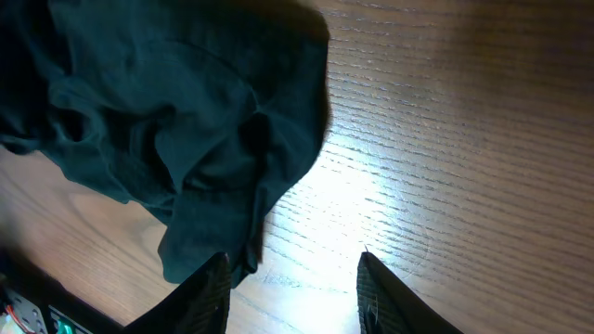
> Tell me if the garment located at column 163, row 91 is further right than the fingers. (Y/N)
N.
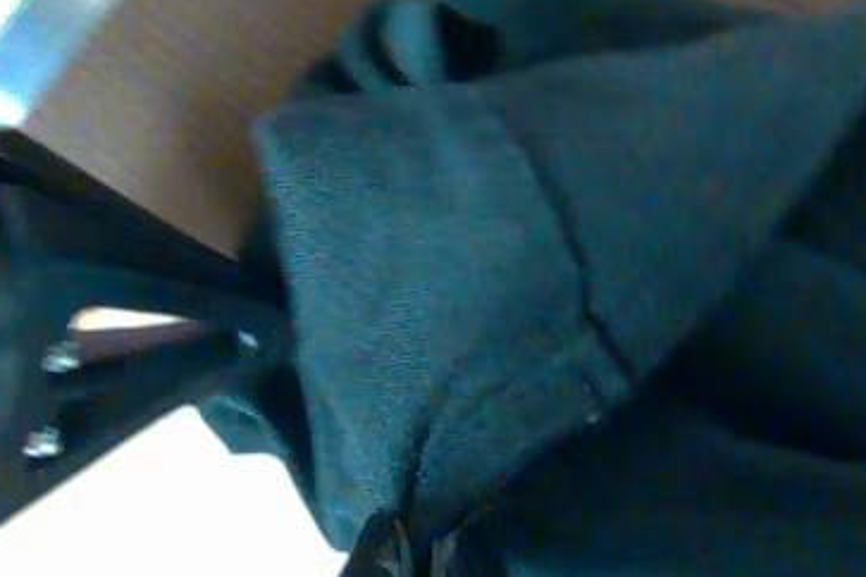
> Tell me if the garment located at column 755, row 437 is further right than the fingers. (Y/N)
Y.
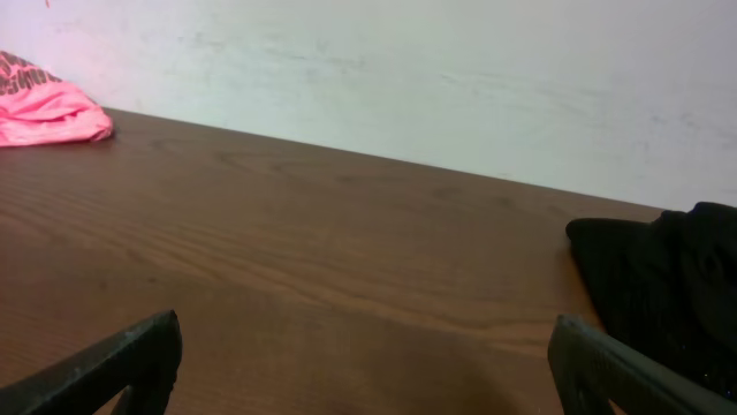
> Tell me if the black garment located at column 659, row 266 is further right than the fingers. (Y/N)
Y.
